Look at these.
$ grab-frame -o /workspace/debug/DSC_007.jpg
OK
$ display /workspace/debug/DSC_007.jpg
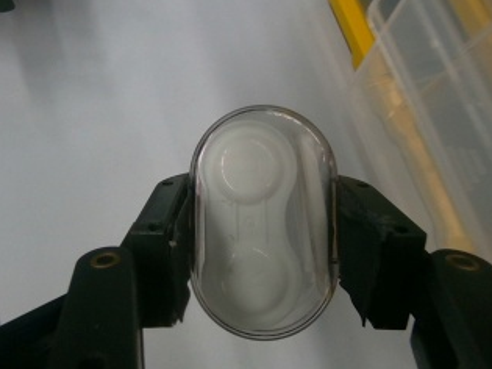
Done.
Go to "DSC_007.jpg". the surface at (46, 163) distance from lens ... 0.277 m
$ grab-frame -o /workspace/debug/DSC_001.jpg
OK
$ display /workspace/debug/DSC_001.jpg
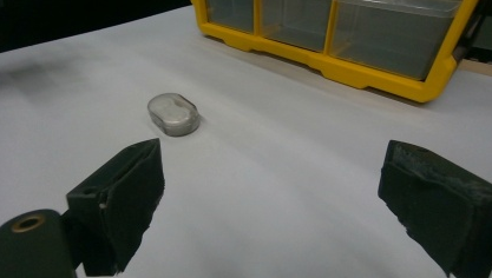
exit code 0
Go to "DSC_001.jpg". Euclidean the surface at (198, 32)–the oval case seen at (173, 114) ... 0.309 m
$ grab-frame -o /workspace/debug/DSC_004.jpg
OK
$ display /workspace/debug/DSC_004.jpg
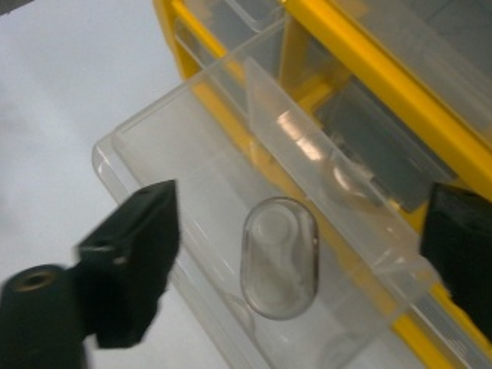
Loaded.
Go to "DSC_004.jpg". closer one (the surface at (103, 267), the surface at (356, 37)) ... The surface at (103, 267)
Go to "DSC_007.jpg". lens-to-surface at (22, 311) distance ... 0.255 m
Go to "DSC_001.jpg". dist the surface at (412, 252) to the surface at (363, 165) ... 0.078 m
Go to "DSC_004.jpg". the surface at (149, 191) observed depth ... 0.092 m
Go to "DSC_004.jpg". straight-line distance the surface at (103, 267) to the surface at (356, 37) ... 0.113 m
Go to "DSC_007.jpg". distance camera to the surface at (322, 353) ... 0.262 m
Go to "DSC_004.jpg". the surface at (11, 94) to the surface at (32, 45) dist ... 0.065 m
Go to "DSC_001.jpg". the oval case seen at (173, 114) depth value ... 0.260 m
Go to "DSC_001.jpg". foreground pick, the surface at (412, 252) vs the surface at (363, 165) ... The surface at (412, 252)
